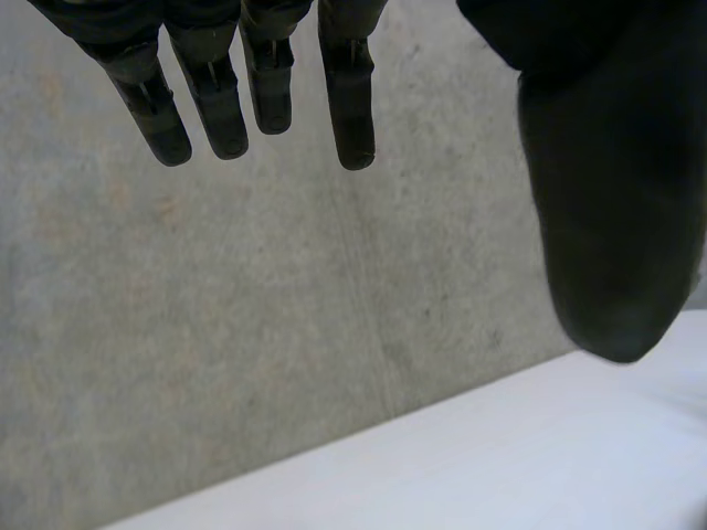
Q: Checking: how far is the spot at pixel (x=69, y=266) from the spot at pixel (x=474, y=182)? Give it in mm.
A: 622
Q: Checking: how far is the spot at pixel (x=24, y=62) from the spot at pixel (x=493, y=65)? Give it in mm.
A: 692
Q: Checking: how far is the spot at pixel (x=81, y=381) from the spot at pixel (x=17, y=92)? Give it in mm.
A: 388
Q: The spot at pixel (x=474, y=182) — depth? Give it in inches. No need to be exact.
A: 29
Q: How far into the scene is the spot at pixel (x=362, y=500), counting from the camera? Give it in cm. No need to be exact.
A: 53
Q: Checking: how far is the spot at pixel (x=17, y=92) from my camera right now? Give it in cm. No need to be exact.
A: 55
